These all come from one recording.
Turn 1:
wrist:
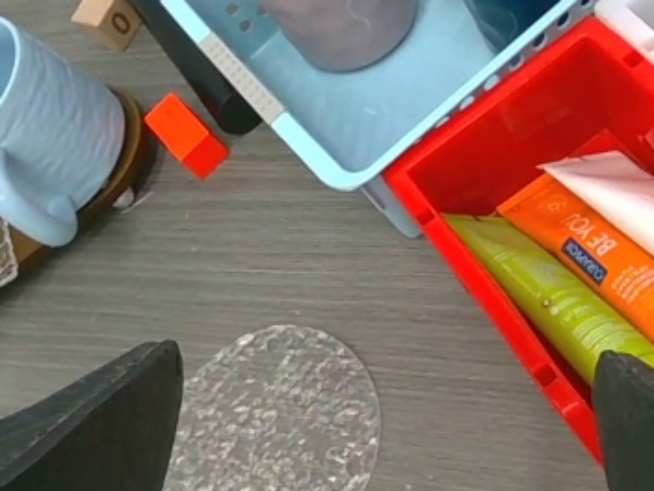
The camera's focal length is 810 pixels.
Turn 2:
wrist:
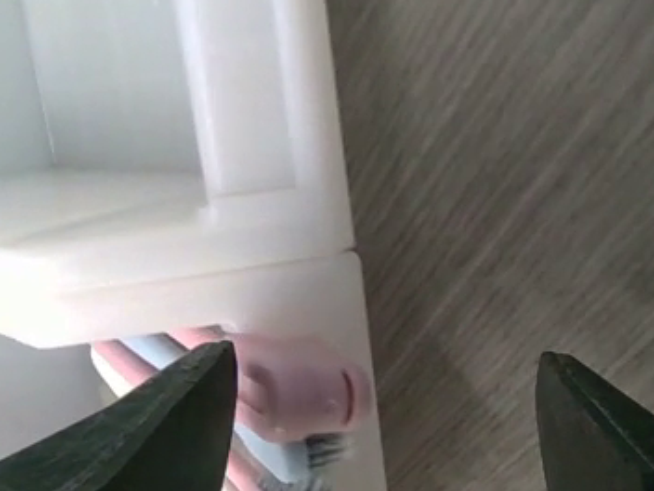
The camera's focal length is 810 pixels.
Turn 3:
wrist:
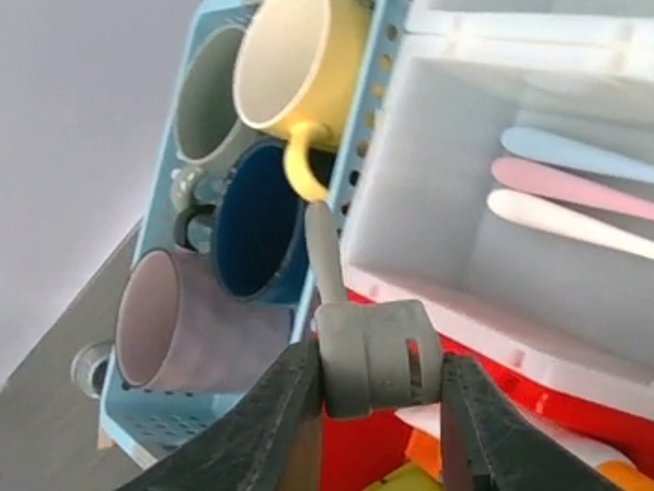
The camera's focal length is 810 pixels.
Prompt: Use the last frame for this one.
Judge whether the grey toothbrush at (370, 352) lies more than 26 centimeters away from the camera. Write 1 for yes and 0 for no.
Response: 0

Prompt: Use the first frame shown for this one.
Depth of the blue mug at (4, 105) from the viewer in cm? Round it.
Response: 44 centimeters

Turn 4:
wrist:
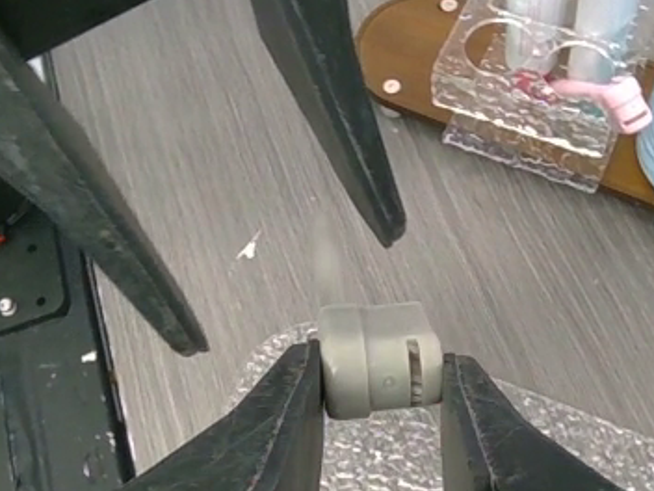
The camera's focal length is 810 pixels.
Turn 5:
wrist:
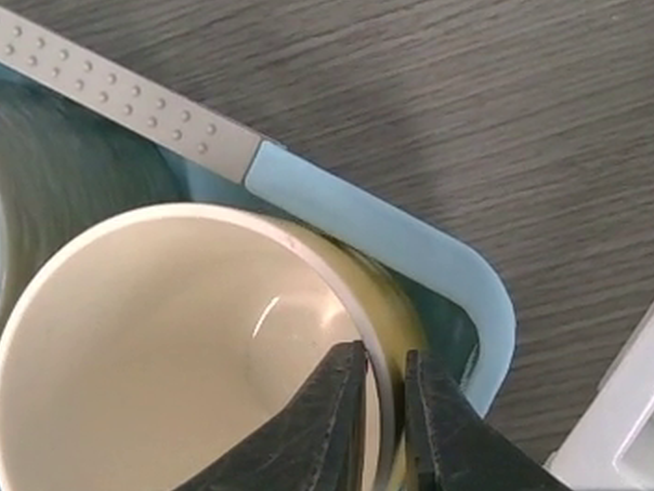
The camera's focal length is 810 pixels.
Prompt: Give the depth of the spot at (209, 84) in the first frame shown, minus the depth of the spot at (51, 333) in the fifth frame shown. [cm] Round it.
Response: 34 centimeters

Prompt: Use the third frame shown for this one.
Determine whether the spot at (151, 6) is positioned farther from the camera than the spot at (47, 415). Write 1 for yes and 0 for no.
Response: 0

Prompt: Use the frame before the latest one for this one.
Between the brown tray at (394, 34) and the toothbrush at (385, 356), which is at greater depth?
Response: the brown tray

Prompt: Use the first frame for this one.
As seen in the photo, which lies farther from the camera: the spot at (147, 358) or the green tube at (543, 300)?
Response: the green tube at (543, 300)

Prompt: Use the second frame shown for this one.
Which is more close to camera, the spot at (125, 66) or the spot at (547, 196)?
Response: the spot at (547, 196)

